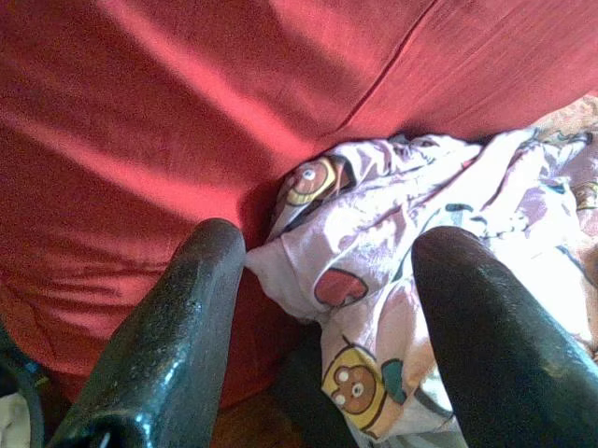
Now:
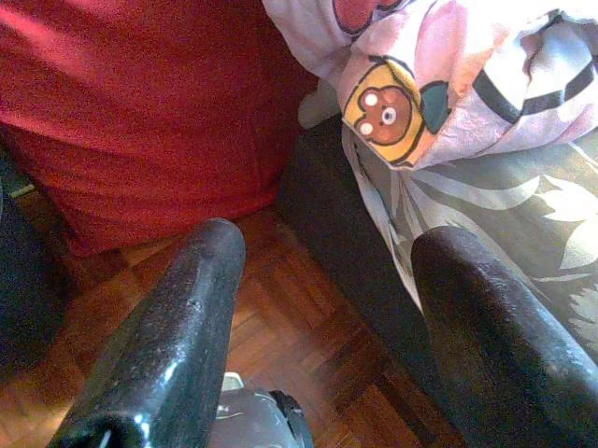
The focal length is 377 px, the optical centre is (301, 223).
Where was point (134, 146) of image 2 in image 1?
hidden
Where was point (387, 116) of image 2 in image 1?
[356, 390]
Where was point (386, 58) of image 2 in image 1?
[354, 345]
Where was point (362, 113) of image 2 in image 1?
[336, 386]
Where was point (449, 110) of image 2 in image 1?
[405, 393]
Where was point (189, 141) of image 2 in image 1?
hidden
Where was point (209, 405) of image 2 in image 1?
on the gripper
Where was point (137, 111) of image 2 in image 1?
hidden
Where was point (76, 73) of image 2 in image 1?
hidden
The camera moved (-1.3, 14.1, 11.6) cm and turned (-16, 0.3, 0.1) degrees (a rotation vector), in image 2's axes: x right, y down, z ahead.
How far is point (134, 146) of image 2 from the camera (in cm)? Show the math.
Same point in image 1: hidden, so can't triangulate
Depth ~ 42.1 cm
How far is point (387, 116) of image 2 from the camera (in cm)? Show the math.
Same point in image 1: (356, 390)
Lens distortion: small
Corrected for the turn = (356, 390) rotated by (16, -0.3, -0.1) degrees = (350, 275)
Disparity in y = 275 - 116 = 159 px
Pixels from centre = 275 - 223 = 52 px
Depth = (focal length * move down - pixels from centre * move ahead) / disparity = (377 * 14.1 - 52 * 11.6) / 159 = (5315.7 - 603.2) / 159 = 4712.5 / 159 = 29.6 cm
